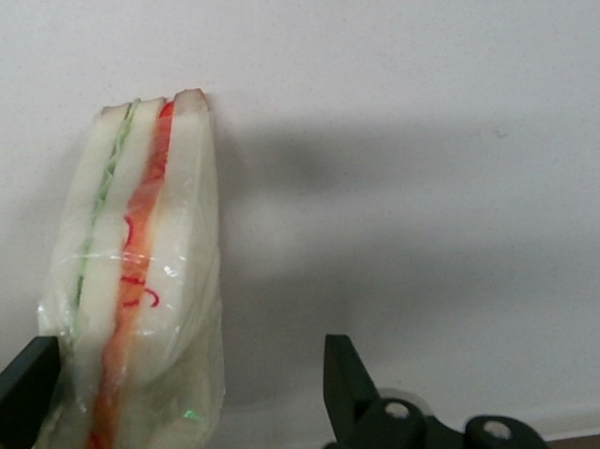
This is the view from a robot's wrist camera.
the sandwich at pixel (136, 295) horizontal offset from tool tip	Left by 0.015 m.
